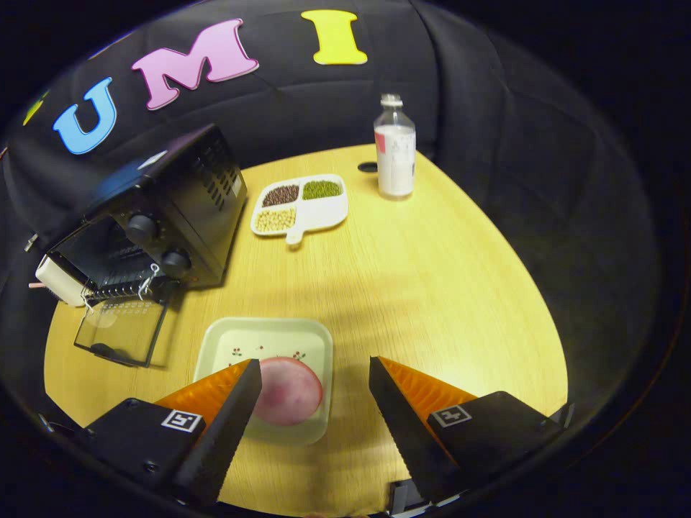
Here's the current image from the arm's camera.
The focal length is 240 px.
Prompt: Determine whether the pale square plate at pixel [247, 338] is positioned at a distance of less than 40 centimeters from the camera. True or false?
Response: true

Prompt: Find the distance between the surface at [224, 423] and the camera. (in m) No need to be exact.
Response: The surface at [224, 423] sits about 0.06 meters away.

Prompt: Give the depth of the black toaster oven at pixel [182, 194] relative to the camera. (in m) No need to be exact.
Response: Approximately 0.20 meters.

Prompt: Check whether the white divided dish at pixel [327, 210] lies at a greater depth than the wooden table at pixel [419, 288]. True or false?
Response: true

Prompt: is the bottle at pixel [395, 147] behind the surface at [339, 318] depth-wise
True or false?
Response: true

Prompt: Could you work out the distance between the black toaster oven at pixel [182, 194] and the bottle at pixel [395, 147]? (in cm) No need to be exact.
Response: Close to 28 centimeters.

